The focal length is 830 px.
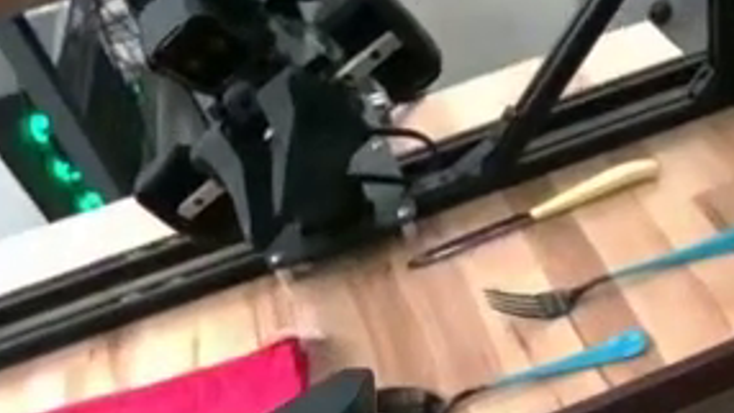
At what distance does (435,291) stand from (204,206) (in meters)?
0.204

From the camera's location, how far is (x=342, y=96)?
466 millimetres

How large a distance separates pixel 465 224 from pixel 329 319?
139 mm

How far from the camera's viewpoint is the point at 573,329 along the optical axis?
1.879 feet

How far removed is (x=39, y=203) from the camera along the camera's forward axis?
238.1 cm

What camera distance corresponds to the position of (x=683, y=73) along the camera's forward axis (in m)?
0.747

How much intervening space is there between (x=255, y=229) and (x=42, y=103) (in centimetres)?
166.2

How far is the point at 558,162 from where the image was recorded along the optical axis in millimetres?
720

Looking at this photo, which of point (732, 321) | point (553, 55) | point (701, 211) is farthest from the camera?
point (553, 55)

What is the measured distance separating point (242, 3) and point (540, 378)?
29.8cm

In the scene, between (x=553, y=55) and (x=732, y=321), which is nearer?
(x=732, y=321)

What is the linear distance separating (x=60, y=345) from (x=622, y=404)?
0.474 metres

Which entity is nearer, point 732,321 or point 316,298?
point 732,321

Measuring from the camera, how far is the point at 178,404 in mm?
629

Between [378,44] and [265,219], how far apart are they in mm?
110

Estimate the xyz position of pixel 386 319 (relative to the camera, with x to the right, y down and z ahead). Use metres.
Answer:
(0.016, 0.087, 0.642)

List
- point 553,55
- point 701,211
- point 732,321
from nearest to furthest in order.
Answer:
point 732,321
point 701,211
point 553,55

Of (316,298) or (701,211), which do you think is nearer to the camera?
(701,211)

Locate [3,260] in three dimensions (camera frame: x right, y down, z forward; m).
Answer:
(-0.336, 0.053, 0.844)

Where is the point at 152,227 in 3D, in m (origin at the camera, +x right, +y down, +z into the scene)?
(-0.195, 0.021, 0.817)

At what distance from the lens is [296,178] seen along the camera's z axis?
438 mm

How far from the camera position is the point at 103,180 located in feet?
6.958

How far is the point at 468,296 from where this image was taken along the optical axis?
2.073ft
